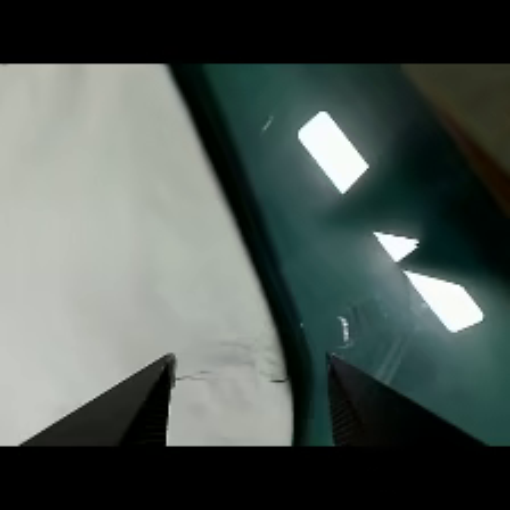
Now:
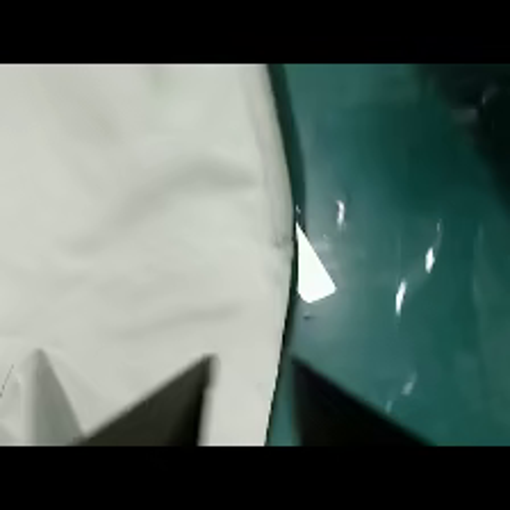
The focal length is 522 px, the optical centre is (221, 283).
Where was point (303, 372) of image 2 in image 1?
on the gripper
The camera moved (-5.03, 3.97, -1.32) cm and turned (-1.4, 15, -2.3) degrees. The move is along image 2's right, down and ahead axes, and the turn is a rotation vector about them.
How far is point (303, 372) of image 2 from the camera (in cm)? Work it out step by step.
In image 1: it moves with the camera, so can't triangulate
Depth: about 17.5 cm
